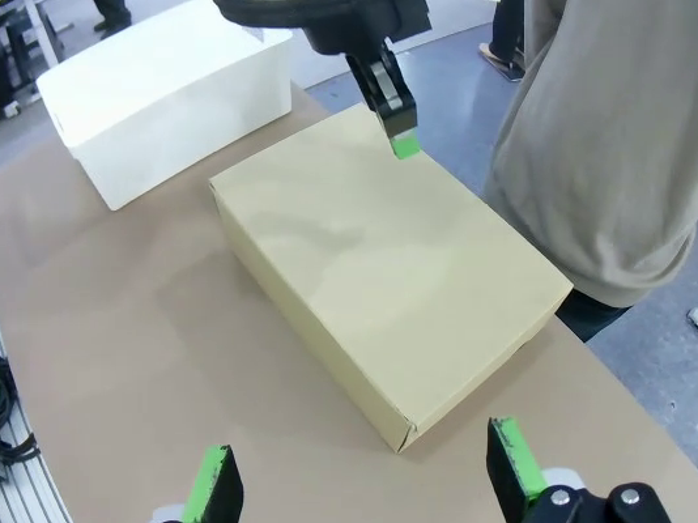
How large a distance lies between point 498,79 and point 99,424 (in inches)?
104.02

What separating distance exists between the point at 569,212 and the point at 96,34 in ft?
11.276

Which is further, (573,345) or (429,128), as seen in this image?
(429,128)

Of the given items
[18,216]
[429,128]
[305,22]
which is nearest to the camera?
[305,22]

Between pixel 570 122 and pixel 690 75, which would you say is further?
pixel 570 122

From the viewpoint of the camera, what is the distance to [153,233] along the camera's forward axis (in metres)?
0.615

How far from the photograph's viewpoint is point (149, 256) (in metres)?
0.592

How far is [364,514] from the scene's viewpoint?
1.387 ft

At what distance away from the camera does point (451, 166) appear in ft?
6.801

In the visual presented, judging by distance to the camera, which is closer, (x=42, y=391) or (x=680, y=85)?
(x=680, y=85)

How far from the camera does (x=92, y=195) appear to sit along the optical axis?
25.84 inches

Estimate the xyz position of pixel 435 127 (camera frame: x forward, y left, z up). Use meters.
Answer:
(2.231, -0.420, 0.655)

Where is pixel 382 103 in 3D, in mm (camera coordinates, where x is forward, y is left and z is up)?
(323, -23, 111)

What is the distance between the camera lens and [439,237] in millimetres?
459

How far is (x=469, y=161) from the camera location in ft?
6.879

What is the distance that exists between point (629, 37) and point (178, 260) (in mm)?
602

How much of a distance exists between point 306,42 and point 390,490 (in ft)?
8.395

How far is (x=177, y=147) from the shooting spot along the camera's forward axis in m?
0.639

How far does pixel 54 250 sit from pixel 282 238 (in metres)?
0.390

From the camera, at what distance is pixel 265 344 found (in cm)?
52.6

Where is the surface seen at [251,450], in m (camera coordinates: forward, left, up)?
(0.458, 0.102, -0.194)

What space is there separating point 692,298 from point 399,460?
173.1cm

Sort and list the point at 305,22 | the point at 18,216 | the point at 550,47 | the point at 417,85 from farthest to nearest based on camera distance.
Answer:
the point at 417,85 → the point at 18,216 → the point at 550,47 → the point at 305,22
